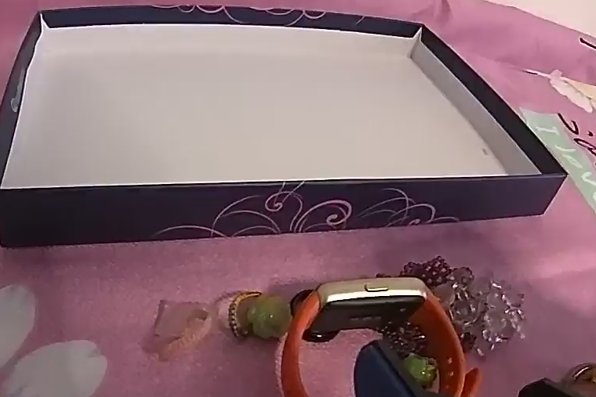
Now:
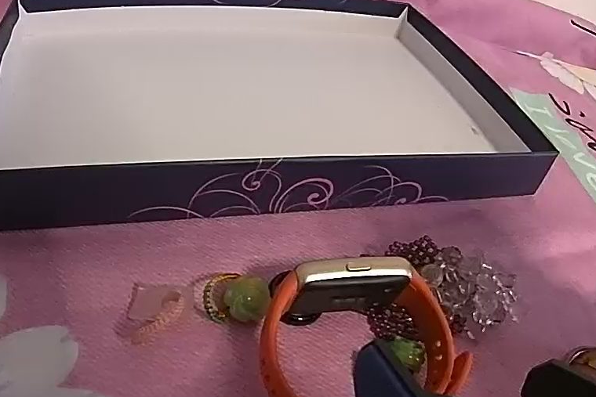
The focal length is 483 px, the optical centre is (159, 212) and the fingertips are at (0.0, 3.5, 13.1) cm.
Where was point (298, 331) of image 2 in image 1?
[316, 348]
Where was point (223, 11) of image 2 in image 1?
[242, 30]
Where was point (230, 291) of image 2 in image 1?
[253, 309]
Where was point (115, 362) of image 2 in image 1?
[141, 377]
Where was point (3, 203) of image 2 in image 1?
[32, 221]
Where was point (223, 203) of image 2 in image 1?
[246, 223]
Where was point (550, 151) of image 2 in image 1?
[558, 172]
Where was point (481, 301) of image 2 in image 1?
[490, 320]
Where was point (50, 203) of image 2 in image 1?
[78, 221]
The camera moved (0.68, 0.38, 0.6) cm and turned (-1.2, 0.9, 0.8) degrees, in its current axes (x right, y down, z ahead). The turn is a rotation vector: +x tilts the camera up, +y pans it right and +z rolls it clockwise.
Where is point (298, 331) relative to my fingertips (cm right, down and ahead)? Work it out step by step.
Same point in image 1: (316, 348)
Lens distortion: too large to triangulate
Estimated depth ≈ 16.2 cm
Right of the camera ≈ 4.9 cm
Down from the camera ≈ 4.2 cm
Offset = (right, down, depth) − fingertips = (4.9, 4.2, 16.2) − (0.0, 3.5, 13.1) = (4.9, 0.7, 3.1) cm
Would closing now pinch that exact spot? no
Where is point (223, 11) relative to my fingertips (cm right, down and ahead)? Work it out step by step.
Same point in image 1: (242, 30)
Lens distortion: too large to triangulate
Estimated depth ≈ 31.5 cm
Right of the camera ≈ 4.5 cm
Down from the camera ≈ -14.1 cm
Offset = (right, down, depth) − fingertips = (4.5, -14.1, 31.5) − (0.0, 3.5, 13.1) = (4.5, -17.6, 18.4) cm
Would closing now pinch that exact spot? no
